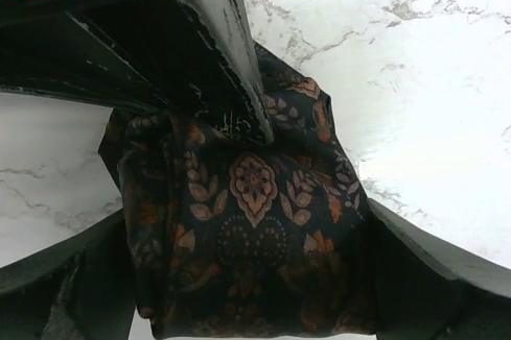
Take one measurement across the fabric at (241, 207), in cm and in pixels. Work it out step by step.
Physical size ≈ 6.7 cm
Edge pixels: (127, 235), (357, 180)
Apparent size = √((357 − 127)² + (235 − 180)²) = 236 px
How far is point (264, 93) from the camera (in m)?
0.13
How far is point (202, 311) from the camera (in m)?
0.10
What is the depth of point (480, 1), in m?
0.14
